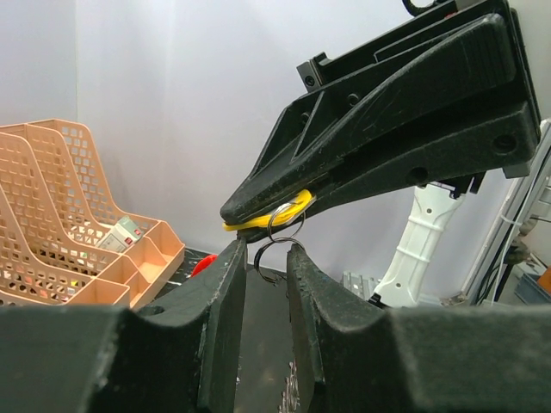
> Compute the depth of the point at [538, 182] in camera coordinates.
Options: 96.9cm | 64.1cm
64.1cm
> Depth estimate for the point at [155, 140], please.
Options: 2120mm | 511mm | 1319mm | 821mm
821mm
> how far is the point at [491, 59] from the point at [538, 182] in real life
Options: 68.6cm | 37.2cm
68.6cm
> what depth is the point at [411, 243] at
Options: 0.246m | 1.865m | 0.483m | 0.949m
0.483m
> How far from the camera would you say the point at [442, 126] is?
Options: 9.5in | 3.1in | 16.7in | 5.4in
5.4in
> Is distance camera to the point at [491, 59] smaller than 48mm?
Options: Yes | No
No
